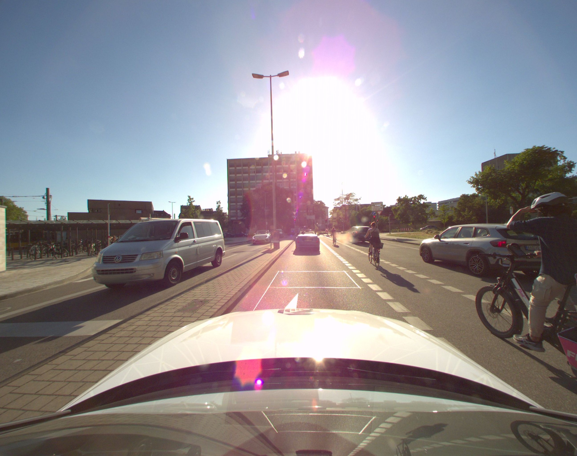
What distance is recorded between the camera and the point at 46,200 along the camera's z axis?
24.8 meters

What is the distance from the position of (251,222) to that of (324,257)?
66.3 metres

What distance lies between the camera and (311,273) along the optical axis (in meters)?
7.31

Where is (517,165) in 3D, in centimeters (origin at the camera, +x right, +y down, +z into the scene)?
(2982, -807, 2862)

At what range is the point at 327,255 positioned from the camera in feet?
39.8

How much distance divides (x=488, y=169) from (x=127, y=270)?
43045 mm

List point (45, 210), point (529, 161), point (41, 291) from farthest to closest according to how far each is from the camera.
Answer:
point (529, 161) → point (45, 210) → point (41, 291)

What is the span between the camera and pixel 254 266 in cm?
782

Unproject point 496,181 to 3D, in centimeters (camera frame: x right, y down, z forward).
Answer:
(2834, -624, 2997)

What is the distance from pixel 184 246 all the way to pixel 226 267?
2.17m

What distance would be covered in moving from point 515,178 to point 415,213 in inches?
1361

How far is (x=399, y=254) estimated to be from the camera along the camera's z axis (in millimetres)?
12012

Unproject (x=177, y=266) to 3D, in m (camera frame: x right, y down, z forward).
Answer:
(-3.30, 1.12, 6.21)

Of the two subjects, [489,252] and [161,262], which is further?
[161,262]

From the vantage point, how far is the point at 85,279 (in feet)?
24.7

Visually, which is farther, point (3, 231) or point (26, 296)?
point (3, 231)

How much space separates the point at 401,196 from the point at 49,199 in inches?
3141

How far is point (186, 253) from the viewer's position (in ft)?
21.8

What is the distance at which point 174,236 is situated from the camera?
6401 millimetres

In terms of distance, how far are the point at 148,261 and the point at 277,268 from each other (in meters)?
4.06

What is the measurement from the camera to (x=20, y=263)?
1250cm

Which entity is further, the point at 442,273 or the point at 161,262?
the point at 442,273

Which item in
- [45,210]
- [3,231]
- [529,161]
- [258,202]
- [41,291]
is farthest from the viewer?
[258,202]
